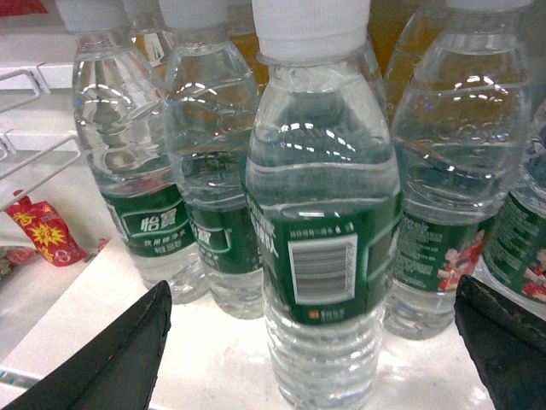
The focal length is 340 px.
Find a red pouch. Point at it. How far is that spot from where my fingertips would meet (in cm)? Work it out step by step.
Where the fingertips would meet: pixel (310, 291), depth ≈ 10.1 cm
Red pouch: pixel (38, 219), depth ≈ 62.6 cm
Forward = object depth - fingertip depth = 62.6 - 10.1 = 52.5 cm
Right of the fingertips ≈ -45.5 cm
Down from the fingertips ≈ -1.2 cm
Straight-line distance = √(forward² + right² + down²) = √(52.5² + (-45.5)² + (-1.2)²) = 69.5 cm
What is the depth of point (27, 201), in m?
0.61
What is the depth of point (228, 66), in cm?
17.3
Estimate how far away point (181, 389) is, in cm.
23.5
